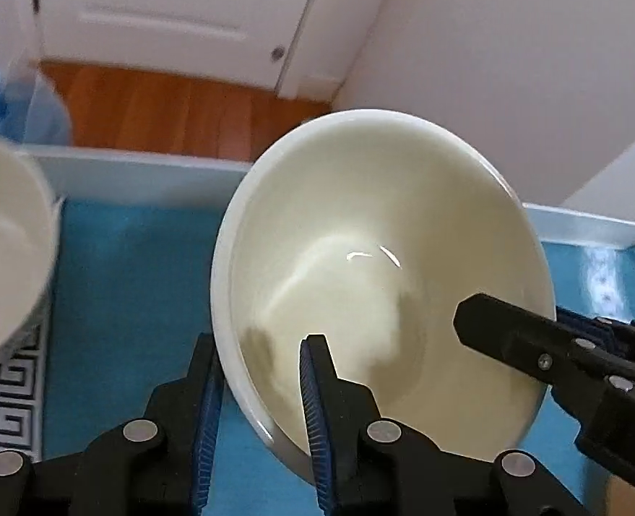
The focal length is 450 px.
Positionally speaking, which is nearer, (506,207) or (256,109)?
(506,207)

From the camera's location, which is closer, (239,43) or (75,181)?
(75,181)

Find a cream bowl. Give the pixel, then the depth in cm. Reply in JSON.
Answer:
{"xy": [378, 285], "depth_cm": 17.0}

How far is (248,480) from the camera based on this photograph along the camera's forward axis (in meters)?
0.182

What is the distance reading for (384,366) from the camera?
16.4 cm

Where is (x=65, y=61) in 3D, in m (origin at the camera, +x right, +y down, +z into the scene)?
(-0.774, -0.619, 1.125)

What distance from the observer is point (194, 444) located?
7.7 cm

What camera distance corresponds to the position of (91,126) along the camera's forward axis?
106.4 centimetres

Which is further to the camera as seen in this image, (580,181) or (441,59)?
(441,59)

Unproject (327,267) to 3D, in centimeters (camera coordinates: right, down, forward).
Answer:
(0.4, 0.3, 16.7)

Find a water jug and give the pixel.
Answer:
(10, 111)

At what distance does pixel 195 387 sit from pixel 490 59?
786 millimetres

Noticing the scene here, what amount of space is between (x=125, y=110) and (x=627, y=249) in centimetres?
122.2

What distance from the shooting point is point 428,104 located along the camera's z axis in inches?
35.02

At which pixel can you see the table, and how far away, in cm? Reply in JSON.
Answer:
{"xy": [147, 169], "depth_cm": 21.3}

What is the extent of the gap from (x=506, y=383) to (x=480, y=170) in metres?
0.075

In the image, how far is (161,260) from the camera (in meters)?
0.221

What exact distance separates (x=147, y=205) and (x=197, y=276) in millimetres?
50

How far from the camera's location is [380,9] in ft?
3.750

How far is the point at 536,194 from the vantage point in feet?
1.913
